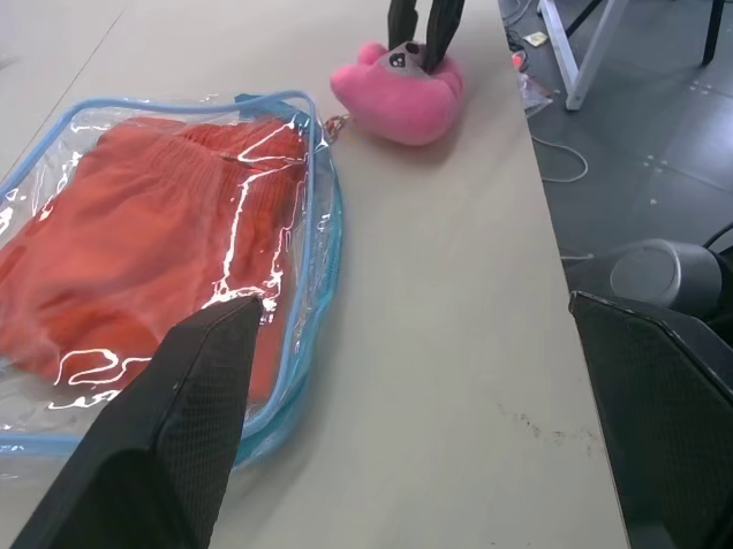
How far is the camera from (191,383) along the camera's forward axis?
0.064 metres

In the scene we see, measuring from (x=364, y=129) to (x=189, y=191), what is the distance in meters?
0.138

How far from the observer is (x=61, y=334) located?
0.726 feet

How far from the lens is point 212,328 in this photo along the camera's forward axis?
0.245ft

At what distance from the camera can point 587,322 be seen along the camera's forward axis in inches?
3.76

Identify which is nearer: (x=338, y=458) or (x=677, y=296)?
(x=338, y=458)

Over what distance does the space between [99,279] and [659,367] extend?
0.248m

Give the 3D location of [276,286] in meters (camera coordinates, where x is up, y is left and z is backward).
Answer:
(-0.006, 0.049, -0.249)

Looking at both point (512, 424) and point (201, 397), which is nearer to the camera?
point (201, 397)

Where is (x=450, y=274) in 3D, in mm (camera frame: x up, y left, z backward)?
(0, -50, -272)

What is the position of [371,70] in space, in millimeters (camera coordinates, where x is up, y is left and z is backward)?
(138, -4, -307)

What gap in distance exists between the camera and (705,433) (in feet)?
0.208

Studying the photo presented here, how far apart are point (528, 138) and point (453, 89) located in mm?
75

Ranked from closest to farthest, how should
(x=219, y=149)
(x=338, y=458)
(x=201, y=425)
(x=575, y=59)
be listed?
1. (x=201, y=425)
2. (x=338, y=458)
3. (x=219, y=149)
4. (x=575, y=59)

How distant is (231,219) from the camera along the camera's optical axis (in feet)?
0.888

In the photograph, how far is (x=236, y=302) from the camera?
93mm

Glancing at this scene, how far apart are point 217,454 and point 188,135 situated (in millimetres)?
288

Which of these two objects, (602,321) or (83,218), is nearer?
(602,321)

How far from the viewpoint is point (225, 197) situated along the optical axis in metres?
0.280

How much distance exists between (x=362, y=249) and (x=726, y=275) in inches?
12.39

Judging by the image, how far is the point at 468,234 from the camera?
291mm

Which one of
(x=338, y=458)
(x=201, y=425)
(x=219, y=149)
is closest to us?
(x=201, y=425)

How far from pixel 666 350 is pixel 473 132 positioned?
0.997 ft
